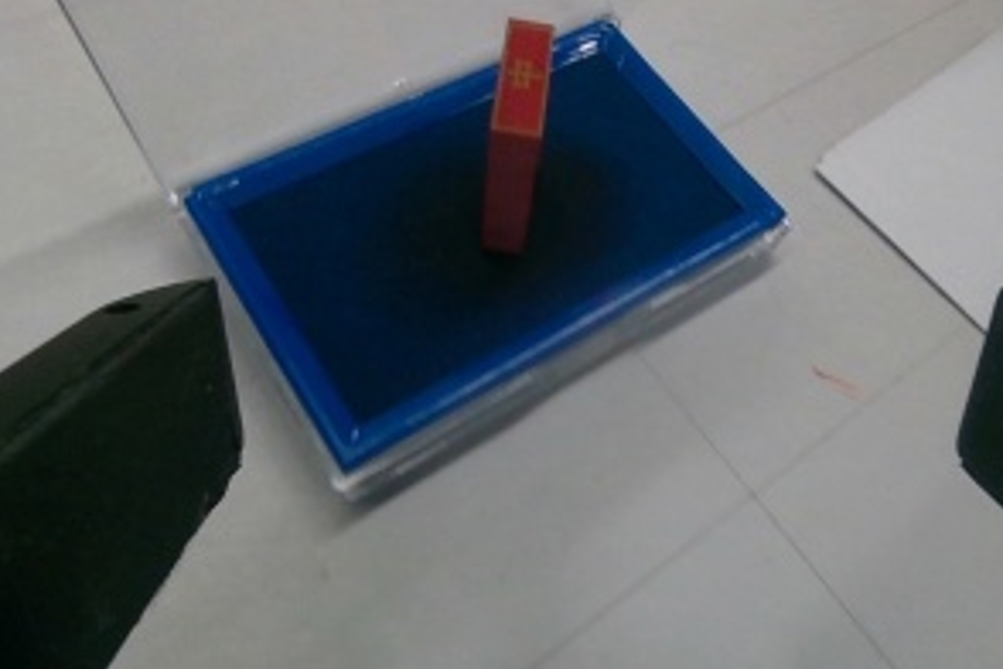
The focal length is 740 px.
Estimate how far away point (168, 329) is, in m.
0.074
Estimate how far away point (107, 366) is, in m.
0.066
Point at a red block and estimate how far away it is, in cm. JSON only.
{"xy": [520, 93], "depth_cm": 15.0}
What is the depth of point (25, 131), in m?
0.199
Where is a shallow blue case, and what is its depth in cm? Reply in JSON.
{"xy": [407, 322], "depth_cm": 17.3}
